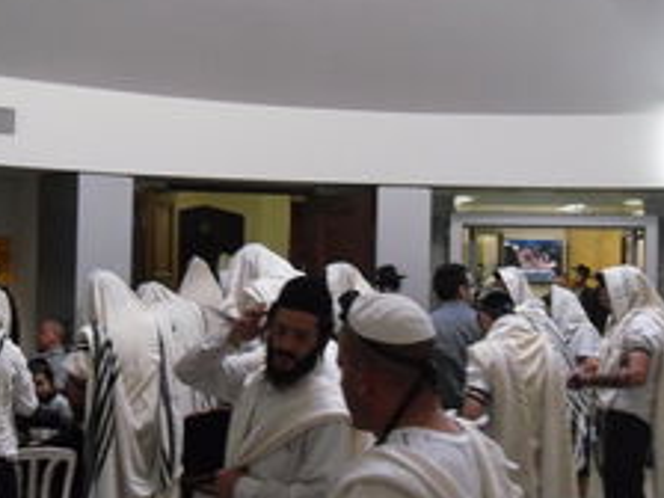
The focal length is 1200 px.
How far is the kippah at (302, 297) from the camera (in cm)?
340.0
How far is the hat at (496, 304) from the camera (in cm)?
540.0
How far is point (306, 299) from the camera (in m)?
3.34
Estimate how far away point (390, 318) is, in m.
2.15
